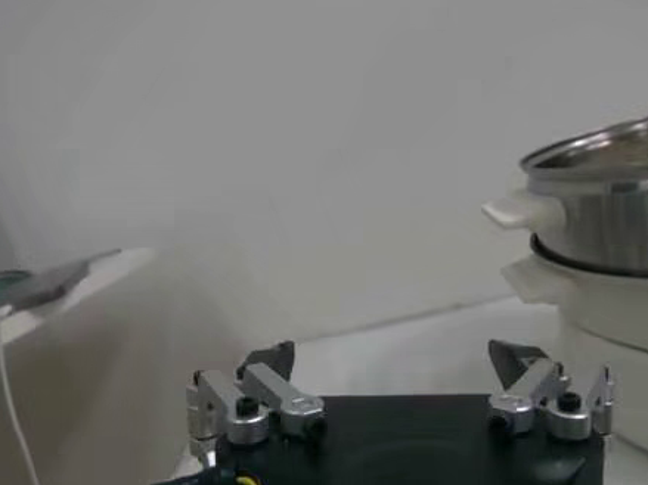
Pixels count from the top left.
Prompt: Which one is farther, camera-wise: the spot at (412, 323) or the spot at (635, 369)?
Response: the spot at (412, 323)

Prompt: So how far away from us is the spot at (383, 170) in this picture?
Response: 679 millimeters

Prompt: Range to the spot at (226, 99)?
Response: 692 millimeters

